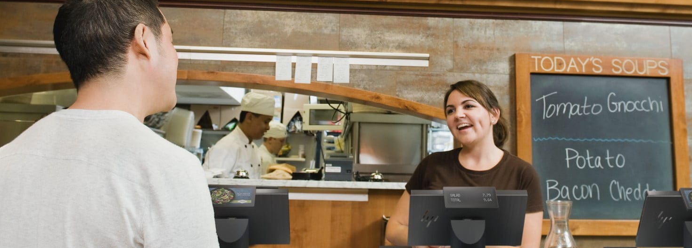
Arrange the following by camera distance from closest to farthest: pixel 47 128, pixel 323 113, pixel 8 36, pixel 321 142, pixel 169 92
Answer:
pixel 47 128, pixel 169 92, pixel 8 36, pixel 323 113, pixel 321 142

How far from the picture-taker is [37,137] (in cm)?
65

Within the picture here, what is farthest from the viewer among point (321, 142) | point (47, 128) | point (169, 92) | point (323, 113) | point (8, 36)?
point (321, 142)

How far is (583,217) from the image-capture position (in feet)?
9.37

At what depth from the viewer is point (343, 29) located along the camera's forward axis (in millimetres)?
2948

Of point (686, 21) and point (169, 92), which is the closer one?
point (169, 92)

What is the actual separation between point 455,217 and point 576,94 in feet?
6.71

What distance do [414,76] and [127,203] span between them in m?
2.45

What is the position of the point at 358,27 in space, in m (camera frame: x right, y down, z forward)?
(0.07, -0.58, 2.96)

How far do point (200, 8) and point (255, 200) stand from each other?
204 centimetres

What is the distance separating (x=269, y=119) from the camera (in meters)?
4.16

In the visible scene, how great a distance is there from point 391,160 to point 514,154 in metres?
1.73

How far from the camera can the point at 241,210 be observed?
1.18m

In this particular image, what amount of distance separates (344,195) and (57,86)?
1.77 metres

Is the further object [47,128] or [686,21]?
[686,21]

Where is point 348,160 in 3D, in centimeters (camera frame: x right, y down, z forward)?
(1, 23, 322)

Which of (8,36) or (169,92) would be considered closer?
(169,92)

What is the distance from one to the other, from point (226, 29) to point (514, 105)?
1754 millimetres

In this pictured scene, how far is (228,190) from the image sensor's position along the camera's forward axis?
1.20 meters

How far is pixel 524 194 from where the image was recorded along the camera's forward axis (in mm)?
1242

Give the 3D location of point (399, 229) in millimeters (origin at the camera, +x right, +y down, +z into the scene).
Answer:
(195, 380, 1793)

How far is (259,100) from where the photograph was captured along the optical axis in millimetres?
4054

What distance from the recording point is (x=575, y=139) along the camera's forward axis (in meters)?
2.90
